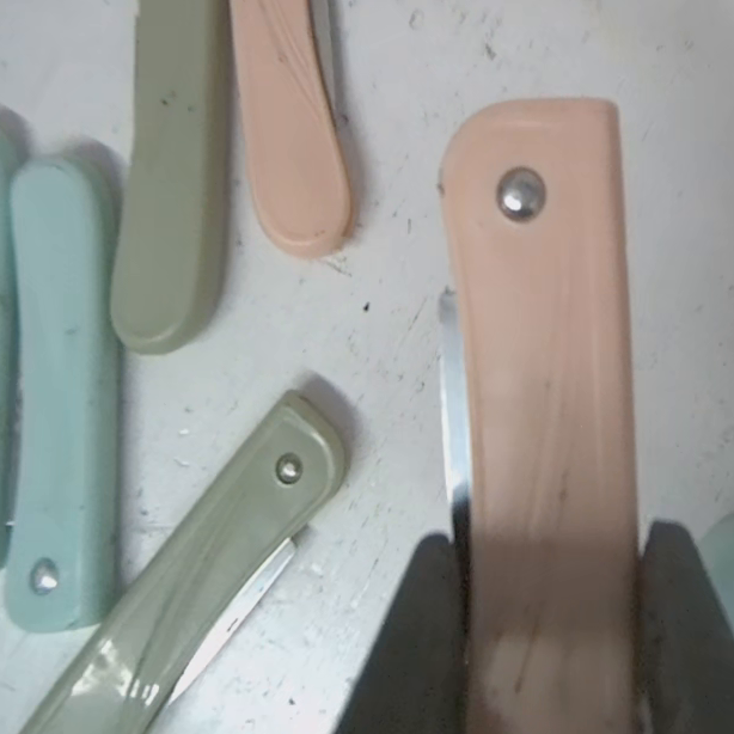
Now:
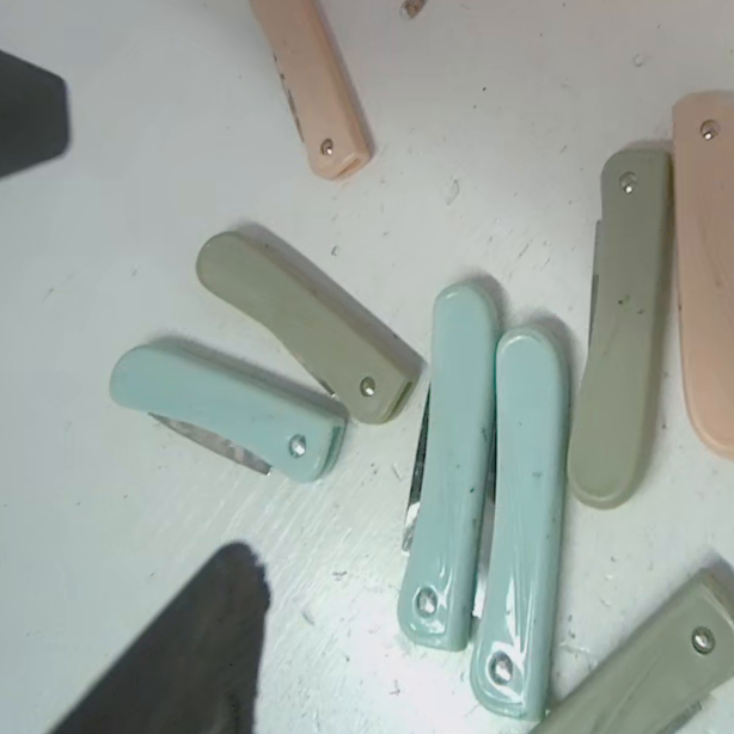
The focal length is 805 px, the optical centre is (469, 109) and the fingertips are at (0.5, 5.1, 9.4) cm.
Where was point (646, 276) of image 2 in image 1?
[195, 66]
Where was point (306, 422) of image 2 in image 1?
out of view
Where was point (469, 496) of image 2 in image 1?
out of view
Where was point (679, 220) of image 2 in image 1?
out of view
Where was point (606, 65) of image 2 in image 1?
out of view
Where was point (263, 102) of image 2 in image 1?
out of view
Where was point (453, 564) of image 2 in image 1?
out of view
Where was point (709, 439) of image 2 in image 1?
[285, 241]
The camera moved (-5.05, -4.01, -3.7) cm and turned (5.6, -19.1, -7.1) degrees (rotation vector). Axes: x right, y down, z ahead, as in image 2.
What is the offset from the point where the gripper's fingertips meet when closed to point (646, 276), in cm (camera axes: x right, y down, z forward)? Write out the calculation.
Match in image 1: (195, 66)
Lens distortion: small
Without the rotation = (195, 66) rotated by (-5.6, 19.1, 7.1) degrees = (475, 130)
Parallax in x = 475 - 646 = -171 px
Pixels from centre = 475 - 469 = 6 px
Depth = (focal length · move right - pixels from centre · move ahead) / parallax = (805 · (-5.05) - 6 · (-3.7)) / (-171) = (-4065.25 - (-22.2)) / (-171) = -4043.05 / (-171) = 23.6 cm
Right of the camera ≈ 5.2 cm
Down from the camera ≈ 4.6 cm
Offset = (right, down, depth) - fingertips = (5.2, 4.6, 23.6) - (0.5, 5.1, 9.4) = (4.7, -0.5, 14.2) cm
Between the fingers? no
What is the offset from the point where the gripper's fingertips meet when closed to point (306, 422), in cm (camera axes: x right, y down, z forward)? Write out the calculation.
Match in image 1: out of view, so can't triangulate
Depth by eye ≈ 25.8 cm
Right of the camera ≈ -5.2 cm
Down from the camera ≈ 9.4 cm
Offset = (right, down, depth) - fingertips = (-5.2, 9.4, 25.8) - (0.5, 5.1, 9.4) = (-5.7, 4.3, 16.4) cm
Between the fingers? no
